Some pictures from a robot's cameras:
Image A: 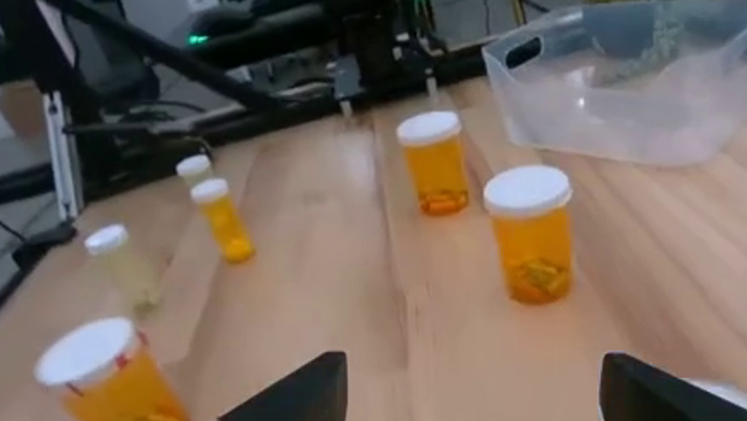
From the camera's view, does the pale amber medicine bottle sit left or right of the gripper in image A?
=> right
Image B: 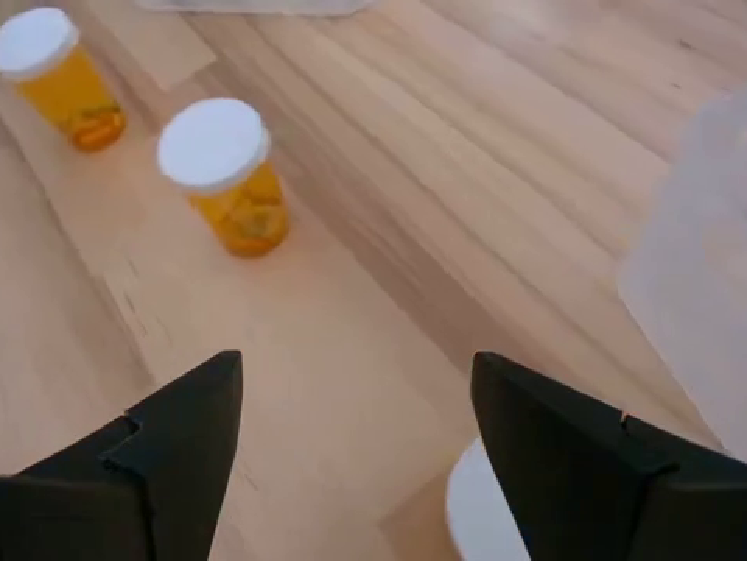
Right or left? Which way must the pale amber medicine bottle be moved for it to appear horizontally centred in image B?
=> right
